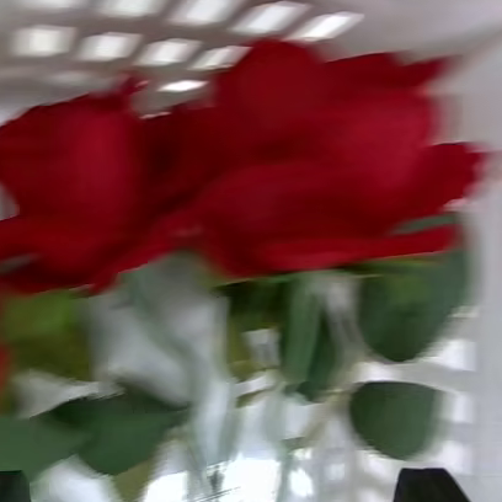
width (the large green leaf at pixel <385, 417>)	3 cm
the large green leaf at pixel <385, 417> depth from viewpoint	19 cm
